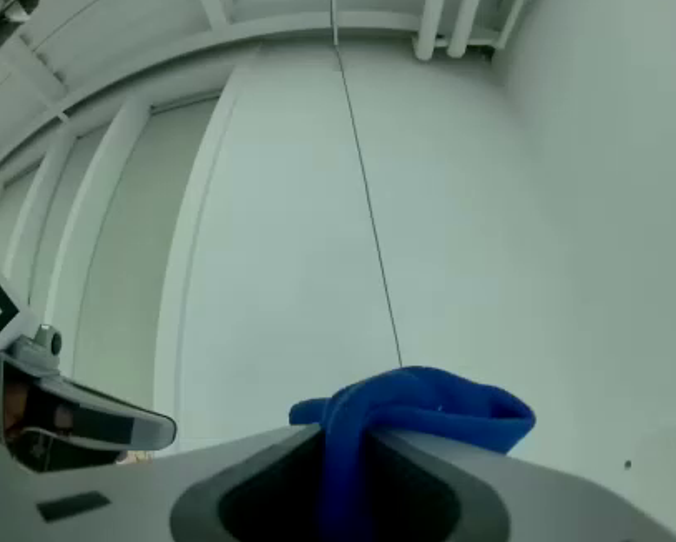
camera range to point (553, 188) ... 84.9 centimetres
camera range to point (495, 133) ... 100.4 centimetres
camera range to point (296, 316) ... 76.7 centimetres
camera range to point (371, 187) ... 91.0 centimetres
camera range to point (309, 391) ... 69.2 centimetres
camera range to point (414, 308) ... 77.2 centimetres
